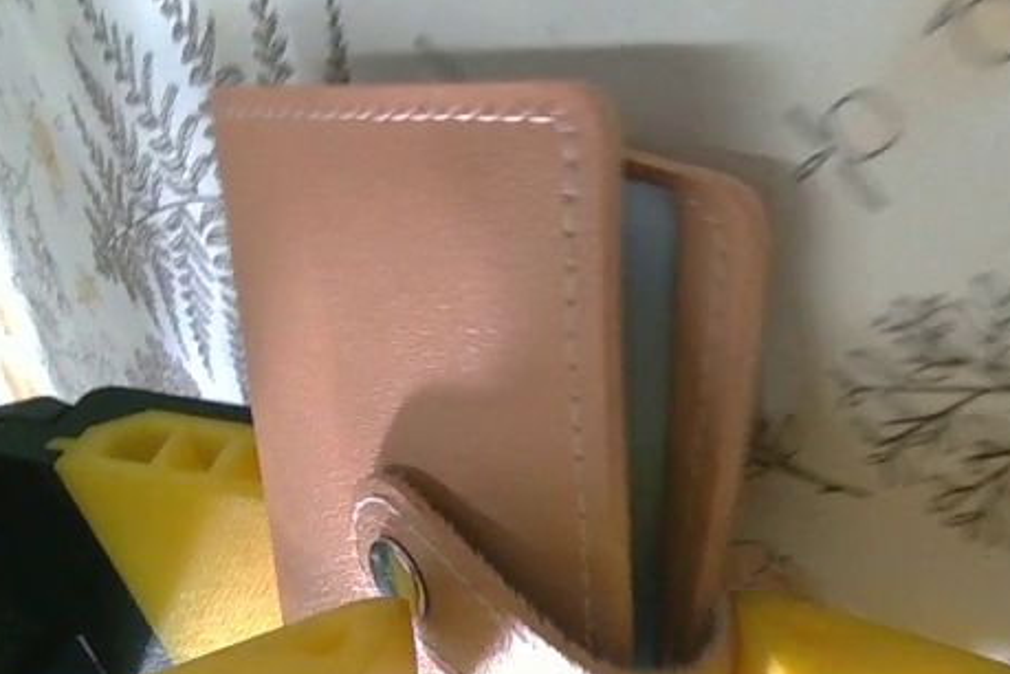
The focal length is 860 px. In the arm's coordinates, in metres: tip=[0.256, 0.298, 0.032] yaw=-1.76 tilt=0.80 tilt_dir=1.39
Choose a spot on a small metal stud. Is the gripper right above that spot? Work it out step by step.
Small metal stud: pixel (397, 573)
Where the gripper would land: (567, 635)
Offset right in the picture ≈ -0.017 m
Offset up in the picture ≈ 0.004 m
Picture right, in the arm's axes = (cos(yaw), sin(yaw)) = (cos(-1.76), sin(-1.76)) = (-0.188, -0.982)
Picture up, in the arm's axes = (-sin(yaw), cos(yaw)) = (0.982, -0.188)
Move = offset right · picture right + offset up · picture up = -0.017 · (-0.188, -0.982) + 0.004 · (0.982, -0.188) = (0.007, 0.016) m
Target = tip + move = (0.256, 0.298) + (0.007, 0.016) = (0.263, 0.314) m
Distance to move = √(0.007² + 0.016²) = 0.017 m
Lined up (within 0.02 m)? 0.017 < 0.02, so yes
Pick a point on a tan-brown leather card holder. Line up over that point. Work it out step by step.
Tan-brown leather card holder: pixel (425, 230)
Where the gripper would land: (567, 635)
Offset right in the picture ≈ -0.017 m
Offset up in the picture ≈ 0.044 m
Picture right, in the arm's axes = (cos(yaw), sin(yaw)) = (cos(-1.76), sin(-1.76)) = (-0.188, -0.982)
Picture up, in the arm's axes = (-sin(yaw), cos(yaw)) = (0.982, -0.188)
Move = offset right · picture right + offset up · picture up = -0.017 · (-0.188, -0.982) + 0.044 · (0.982, -0.188) = (0.046, 0.008) m
Target = tip + move = (0.256, 0.298) + (0.046, 0.008) = (0.302, 0.306) m
Distance to move = √(0.046² + 0.008²) = 0.047 m
Lined up before the move (within 0.02 m)? 0.047 ≥ 0.02, so no
